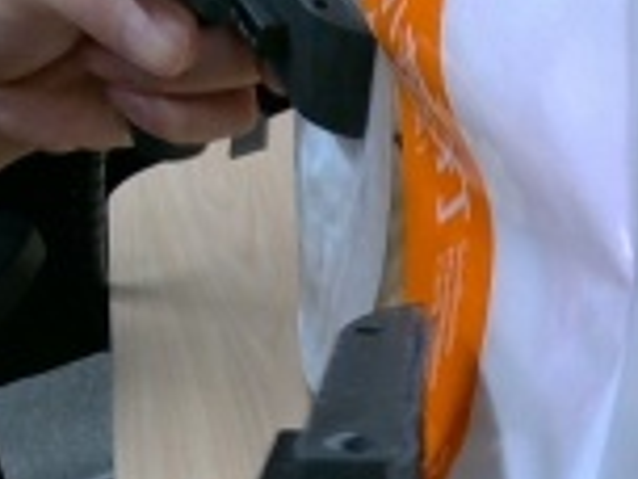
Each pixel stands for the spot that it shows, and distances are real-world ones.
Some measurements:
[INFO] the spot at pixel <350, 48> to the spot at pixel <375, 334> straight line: 8 centimeters
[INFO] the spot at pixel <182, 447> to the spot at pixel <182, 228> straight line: 16 centimeters
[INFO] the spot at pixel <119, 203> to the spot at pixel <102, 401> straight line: 109 centimeters
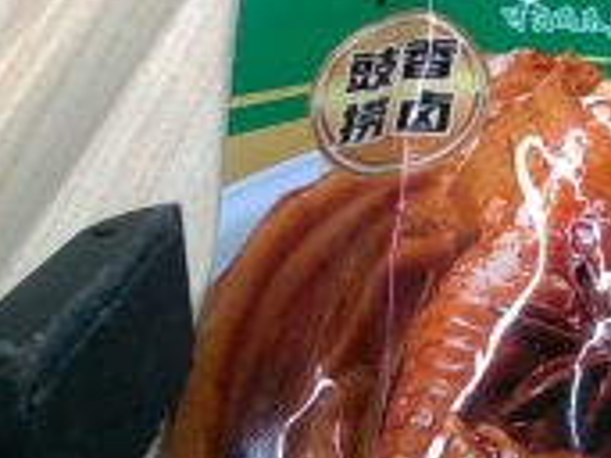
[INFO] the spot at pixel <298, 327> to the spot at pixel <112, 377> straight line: 3 centimeters
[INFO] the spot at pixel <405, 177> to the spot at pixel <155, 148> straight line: 4 centimeters
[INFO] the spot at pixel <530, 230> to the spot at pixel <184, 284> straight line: 4 centimeters
